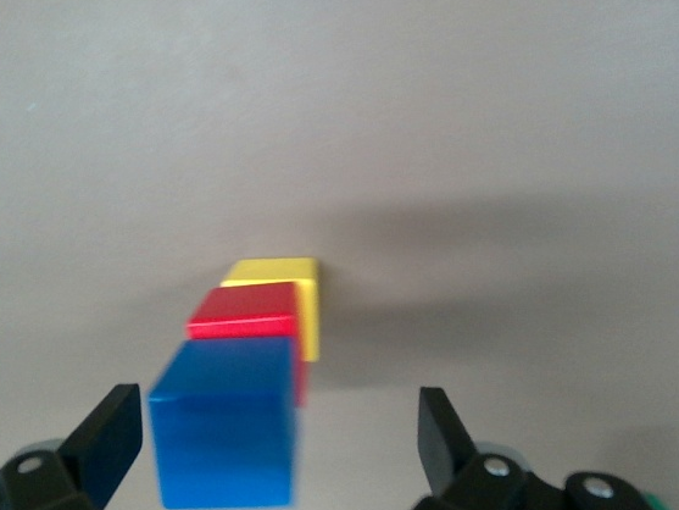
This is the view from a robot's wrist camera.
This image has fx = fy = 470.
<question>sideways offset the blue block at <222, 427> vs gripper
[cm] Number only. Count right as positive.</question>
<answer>-2</answer>
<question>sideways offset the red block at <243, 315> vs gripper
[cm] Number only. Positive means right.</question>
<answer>-2</answer>
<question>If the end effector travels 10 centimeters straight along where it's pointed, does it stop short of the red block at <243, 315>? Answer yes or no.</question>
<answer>No.</answer>
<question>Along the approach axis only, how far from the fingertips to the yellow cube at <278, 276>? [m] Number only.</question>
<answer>0.11</answer>
